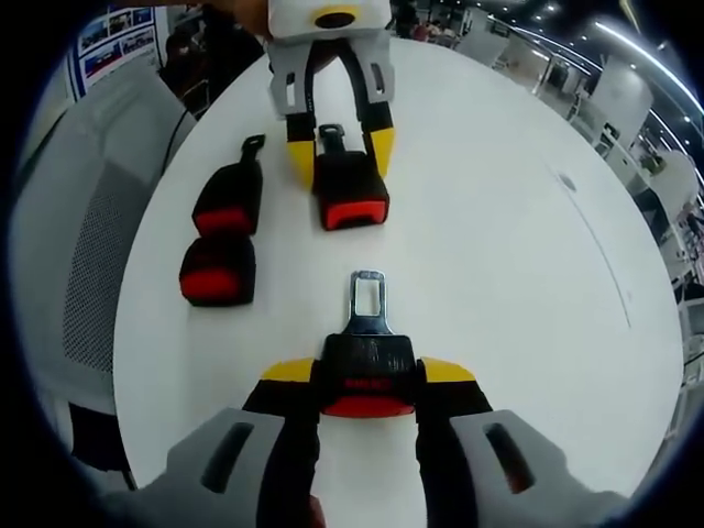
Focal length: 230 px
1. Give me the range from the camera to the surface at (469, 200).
About 0.218 m
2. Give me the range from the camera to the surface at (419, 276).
About 0.169 m
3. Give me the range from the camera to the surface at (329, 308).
About 0.151 m
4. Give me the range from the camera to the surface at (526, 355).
About 0.141 m
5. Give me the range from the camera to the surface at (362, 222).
About 0.174 m
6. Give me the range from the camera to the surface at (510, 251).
About 0.192 m
